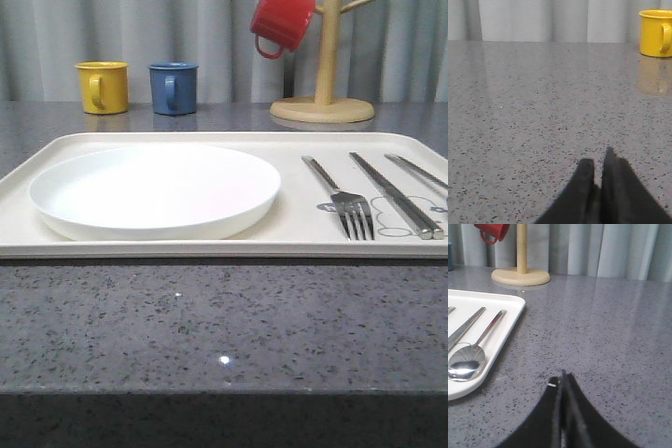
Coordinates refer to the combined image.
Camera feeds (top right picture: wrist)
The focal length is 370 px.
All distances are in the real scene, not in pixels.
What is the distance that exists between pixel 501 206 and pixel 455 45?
0.504m

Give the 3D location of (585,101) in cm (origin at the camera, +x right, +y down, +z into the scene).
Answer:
(3.0, -1.2, 43.1)

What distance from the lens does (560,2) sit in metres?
0.695

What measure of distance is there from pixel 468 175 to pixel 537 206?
69mm

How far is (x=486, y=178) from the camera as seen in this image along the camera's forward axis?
29.3 cm

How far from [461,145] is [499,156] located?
4.2 centimetres

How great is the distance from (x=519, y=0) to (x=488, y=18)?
0.224 ft

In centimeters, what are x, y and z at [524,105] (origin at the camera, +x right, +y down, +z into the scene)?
(-4.0, -0.7, 42.5)

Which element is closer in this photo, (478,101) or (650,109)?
(650,109)

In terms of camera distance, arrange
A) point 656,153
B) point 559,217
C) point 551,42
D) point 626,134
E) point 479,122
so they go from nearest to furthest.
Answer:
point 559,217 → point 656,153 → point 626,134 → point 479,122 → point 551,42

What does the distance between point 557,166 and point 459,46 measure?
45.7 centimetres

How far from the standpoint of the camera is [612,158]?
12.0 centimetres

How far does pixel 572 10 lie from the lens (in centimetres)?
69.7

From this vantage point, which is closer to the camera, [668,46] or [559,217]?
[559,217]

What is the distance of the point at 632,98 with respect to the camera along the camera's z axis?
436mm

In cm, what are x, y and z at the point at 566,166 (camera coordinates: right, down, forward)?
(0.5, 4.4, 30.1)

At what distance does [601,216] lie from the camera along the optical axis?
105 millimetres

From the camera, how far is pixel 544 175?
0.292m

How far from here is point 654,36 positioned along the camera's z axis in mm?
589

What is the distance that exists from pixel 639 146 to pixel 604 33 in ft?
1.356

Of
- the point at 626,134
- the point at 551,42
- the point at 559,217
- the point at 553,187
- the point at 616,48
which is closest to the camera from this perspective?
the point at 559,217

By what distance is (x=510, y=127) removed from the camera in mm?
374

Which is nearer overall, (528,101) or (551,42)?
(528,101)
